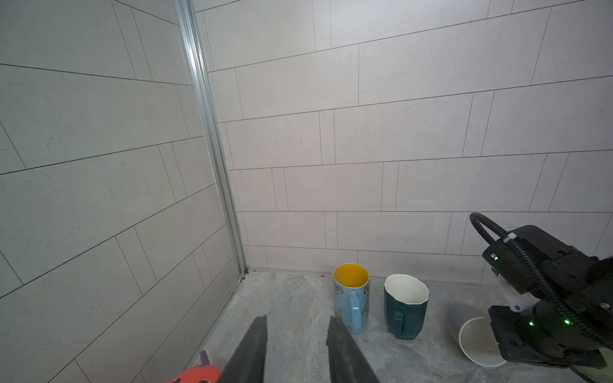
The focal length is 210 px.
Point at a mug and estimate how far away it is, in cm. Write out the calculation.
Location: (352, 278)
Opposite edges: (334, 299), (368, 298)
Span in the image = sqrt((368 - 334)^2 + (299 - 298)^2) = 34 px
True span: about 7.8 cm
Depth = focal length * true span / span in the image = 210 * 7.8 / 34 = 48.2 cm
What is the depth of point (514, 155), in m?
0.484
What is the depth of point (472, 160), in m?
0.507
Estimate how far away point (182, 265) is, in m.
0.536
